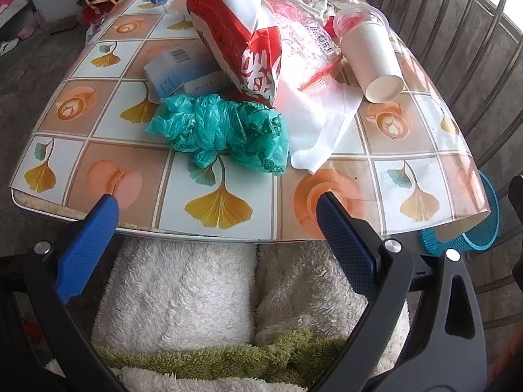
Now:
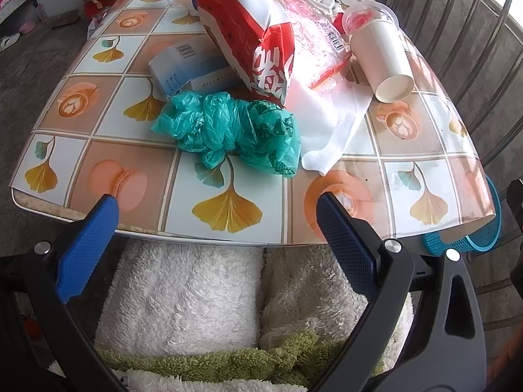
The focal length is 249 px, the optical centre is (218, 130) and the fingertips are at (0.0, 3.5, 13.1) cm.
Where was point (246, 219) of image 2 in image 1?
[236, 216]
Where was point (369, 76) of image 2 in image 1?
[359, 77]
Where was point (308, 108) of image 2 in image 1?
[296, 108]
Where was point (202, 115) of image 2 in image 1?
[193, 117]
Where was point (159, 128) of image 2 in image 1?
[153, 130]
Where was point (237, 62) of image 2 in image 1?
[227, 66]
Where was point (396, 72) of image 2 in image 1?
[385, 72]
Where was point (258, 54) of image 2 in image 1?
[246, 56]
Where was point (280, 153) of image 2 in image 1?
[269, 152]
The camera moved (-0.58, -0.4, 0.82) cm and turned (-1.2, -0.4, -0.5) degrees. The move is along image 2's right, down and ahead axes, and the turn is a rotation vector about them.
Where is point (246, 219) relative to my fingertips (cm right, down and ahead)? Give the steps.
In image 1: (236, 216)
Lens distortion: small
With the camera's turn undone = (236, 216) rotated by (1.2, 0.4, 0.5) degrees = (237, 210)
Shift in x = 237 − 246 = -9 px, too small to triangulate
Estimated depth ≈ 17.8 cm
Right of the camera ≈ 2.1 cm
Down from the camera ≈ 6.6 cm
From the fingertips = (right, down, depth) − fingertips = (2.1, 6.6, 17.8) − (0.0, 3.5, 13.1) = (2.1, 3.1, 4.7) cm
Between the fingers? no
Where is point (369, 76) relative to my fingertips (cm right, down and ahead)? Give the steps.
In image 1: (359, 77)
Lens distortion: too large to triangulate
Estimated depth ≈ 24.2 cm
Right of the camera ≈ 17.2 cm
Down from the camera ≈ -6.2 cm
From the fingertips = (right, down, depth) − fingertips = (17.2, -6.2, 24.2) − (0.0, 3.5, 13.1) = (17.2, -9.7, 11.1) cm
Between the fingers? no
